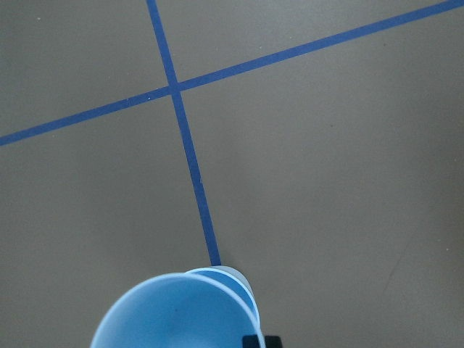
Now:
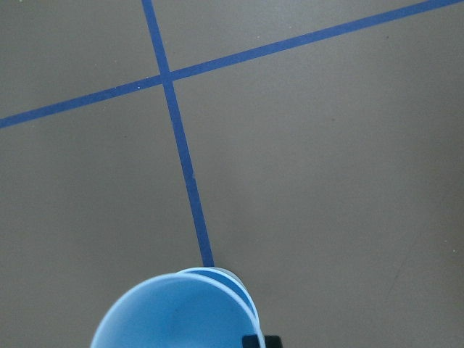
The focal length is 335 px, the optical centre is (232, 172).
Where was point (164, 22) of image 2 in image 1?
[172, 35]
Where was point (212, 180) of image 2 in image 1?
[218, 184]
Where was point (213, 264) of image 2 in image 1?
[220, 262]
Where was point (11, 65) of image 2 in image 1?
[32, 79]
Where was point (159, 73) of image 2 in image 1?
[167, 84]
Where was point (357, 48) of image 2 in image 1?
[354, 56]
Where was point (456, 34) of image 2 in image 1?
[452, 40]
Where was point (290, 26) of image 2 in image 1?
[290, 36]
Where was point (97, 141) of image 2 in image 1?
[112, 149]
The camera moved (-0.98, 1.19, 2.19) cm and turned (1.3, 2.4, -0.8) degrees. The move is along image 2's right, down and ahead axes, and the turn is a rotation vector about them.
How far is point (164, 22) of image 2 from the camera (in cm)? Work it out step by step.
Same point in image 1: (172, 35)
Lens distortion: small
Without the rotation = (172, 35) rotated by (-1.3, -2.4, 0.8) degrees = (160, 42)
Shift in y = 42 − 22 = 20 px
Pixels from centre = 42 − 172 = -130 px
Depth = (focal length × move down − pixels from centre × move ahead) ÷ shift = (335 × 1.19 − (-130) × 2.19) ÷ 20 = (398.65 − (-284.7)) ÷ 20 = 683.35 ÷ 20 = 34.2 cm
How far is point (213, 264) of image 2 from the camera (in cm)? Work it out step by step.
Same point in image 1: (220, 262)
Lens distortion: small
Without the rotation = (220, 262) rotated by (-1.3, -2.4, 0.8) degrees = (204, 270)
Shift in x = 204 − 213 = -9 px, too small to triangulate
Depth by eye ≈ 30.3 cm
